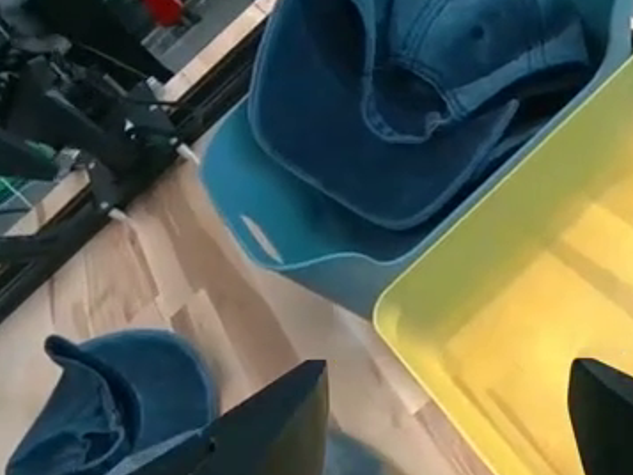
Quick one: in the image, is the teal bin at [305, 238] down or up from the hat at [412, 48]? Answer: down
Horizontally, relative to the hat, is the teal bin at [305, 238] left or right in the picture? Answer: left
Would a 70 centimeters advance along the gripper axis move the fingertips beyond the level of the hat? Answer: yes
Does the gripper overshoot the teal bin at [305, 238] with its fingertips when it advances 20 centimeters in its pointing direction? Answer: no
